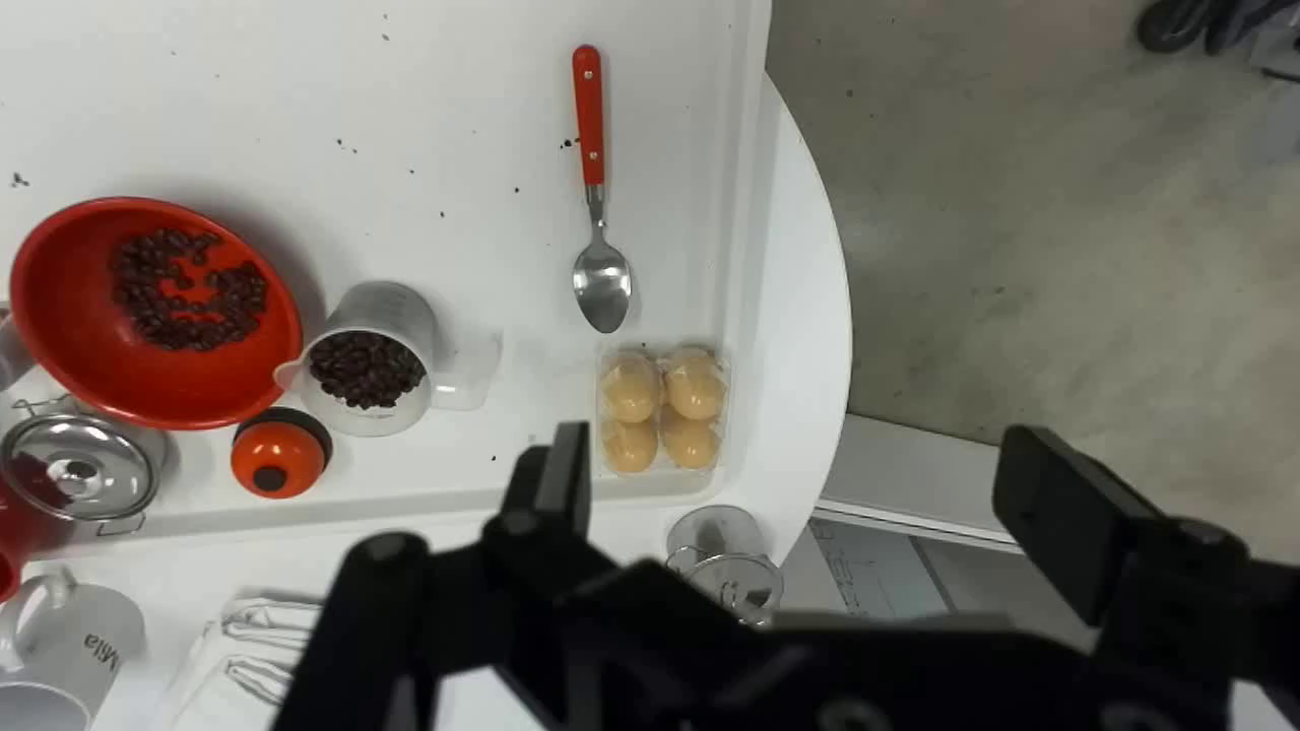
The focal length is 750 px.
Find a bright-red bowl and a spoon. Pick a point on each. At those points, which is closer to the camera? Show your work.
Bright-red bowl: at (103, 375), depth ≈ 48.3 cm
Spoon: at (600, 274), depth ≈ 53.6 cm
Comparison: 48.3 < 53.6
Closer to the camera: bright-red bowl
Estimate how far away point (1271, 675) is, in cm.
11.4
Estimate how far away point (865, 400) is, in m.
1.66
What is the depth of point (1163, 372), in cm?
172.9
